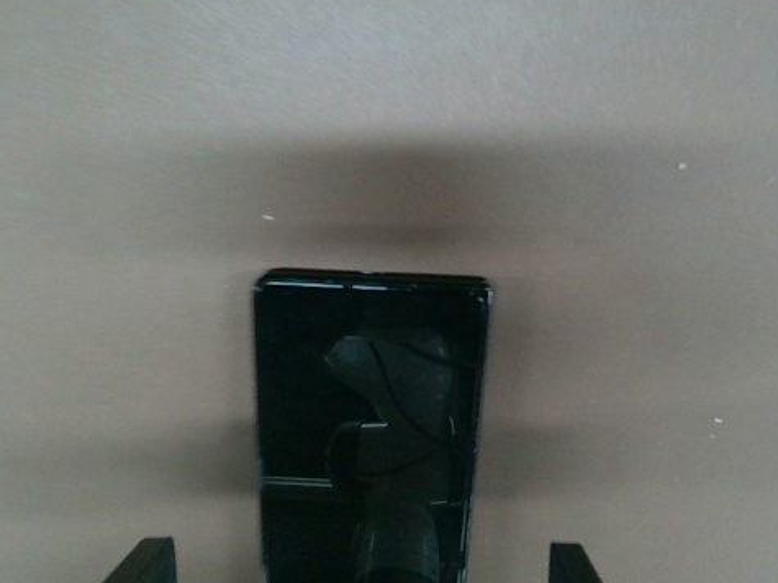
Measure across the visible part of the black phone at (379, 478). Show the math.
Real size ~ 6.8 cm
Endpoints: (260, 473), (472, 483)
Apparent size = sqrt((472 - 260)**2 + (483 - 473)**2) = 212 px
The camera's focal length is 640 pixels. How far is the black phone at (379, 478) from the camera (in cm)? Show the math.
Depth = focal length * real size / apparent size = 640 * 6.8 / 212 = 20.5 cm
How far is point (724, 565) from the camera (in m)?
0.23
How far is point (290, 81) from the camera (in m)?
0.18
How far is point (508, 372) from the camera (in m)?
0.21
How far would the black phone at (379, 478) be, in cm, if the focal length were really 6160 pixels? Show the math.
Depth = focal length * real size / apparent size = 6160 * 6.8 / 212 = 197.6 cm
